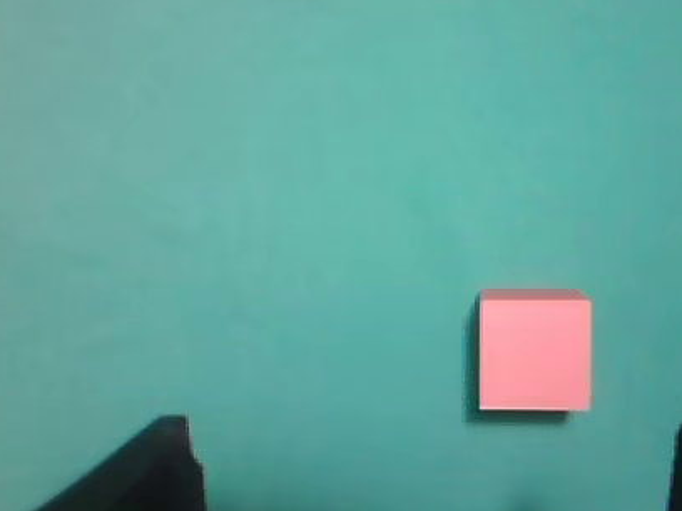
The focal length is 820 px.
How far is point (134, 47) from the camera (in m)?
0.247
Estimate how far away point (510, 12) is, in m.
0.243
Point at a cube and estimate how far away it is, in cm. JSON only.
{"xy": [537, 338], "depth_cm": 21.7}
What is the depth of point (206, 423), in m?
0.249
